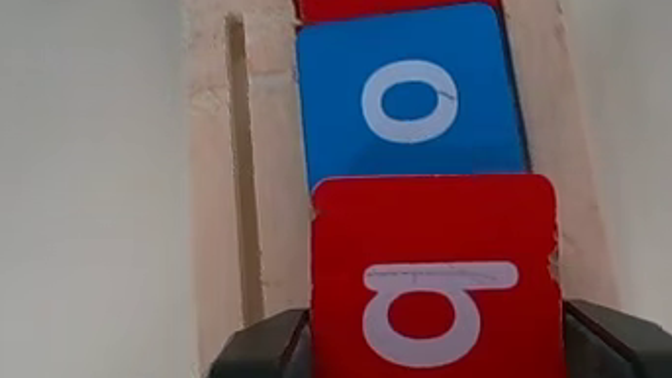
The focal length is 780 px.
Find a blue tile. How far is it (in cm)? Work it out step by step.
Pixel: (406, 93)
Edge pixels: (303, 104), (512, 86)
Apparent span = sqrt((512 - 303)^2 + (104 - 86)^2) = 210 px
True span ≈ 3.0 cm
Distance = focal length * true span / apparent span = 780 * 3.0 / 210 = 11.1 cm
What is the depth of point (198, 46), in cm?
12.4
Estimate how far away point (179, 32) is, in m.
0.14
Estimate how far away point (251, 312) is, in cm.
11.3
